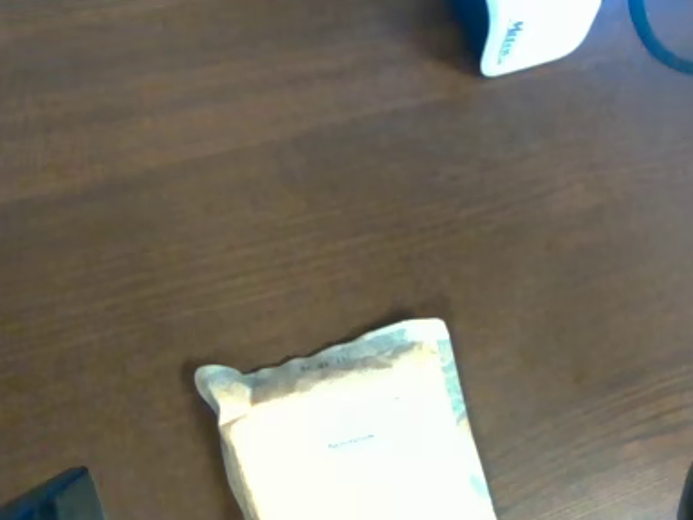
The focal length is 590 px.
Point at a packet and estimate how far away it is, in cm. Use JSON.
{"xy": [347, 439], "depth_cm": 32.7}
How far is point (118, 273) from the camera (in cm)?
35.4
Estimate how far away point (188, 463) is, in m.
0.332
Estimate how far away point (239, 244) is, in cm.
37.0
